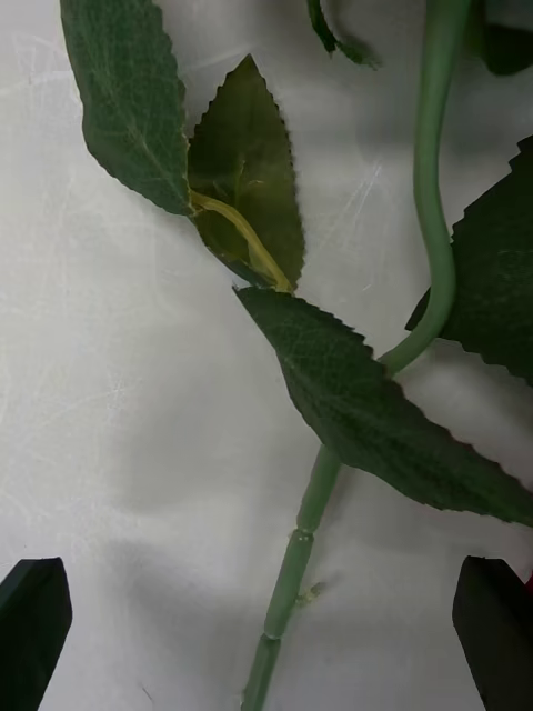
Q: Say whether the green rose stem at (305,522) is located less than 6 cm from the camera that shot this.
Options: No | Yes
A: No
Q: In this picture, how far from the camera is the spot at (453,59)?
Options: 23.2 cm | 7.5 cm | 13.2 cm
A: 7.5 cm
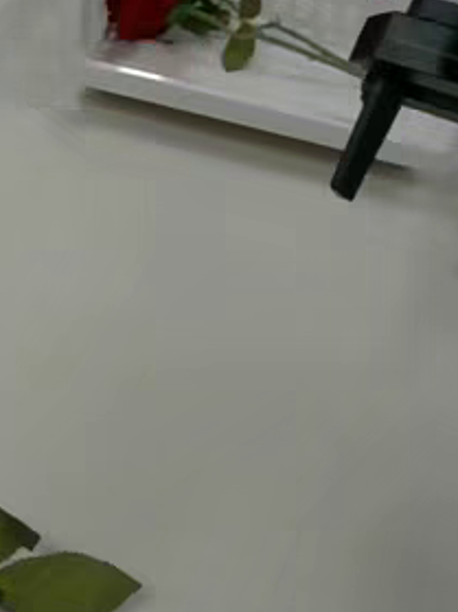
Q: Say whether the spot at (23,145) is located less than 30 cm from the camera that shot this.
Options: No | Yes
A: No
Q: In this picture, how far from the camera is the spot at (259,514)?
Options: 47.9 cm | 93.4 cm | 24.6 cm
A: 47.9 cm
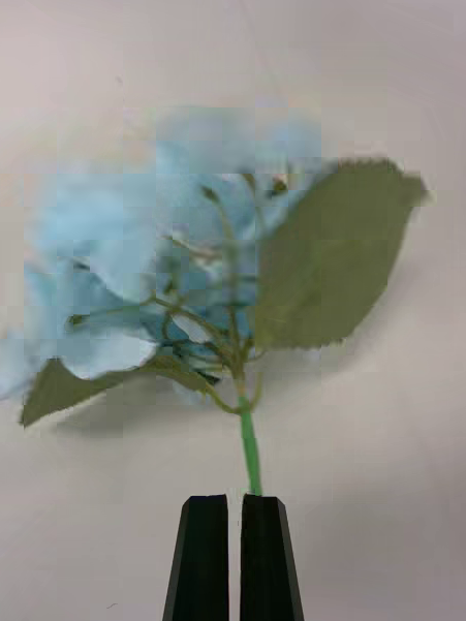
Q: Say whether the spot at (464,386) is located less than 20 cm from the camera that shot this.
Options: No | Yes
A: No
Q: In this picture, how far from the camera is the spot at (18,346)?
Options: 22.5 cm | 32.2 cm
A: 22.5 cm
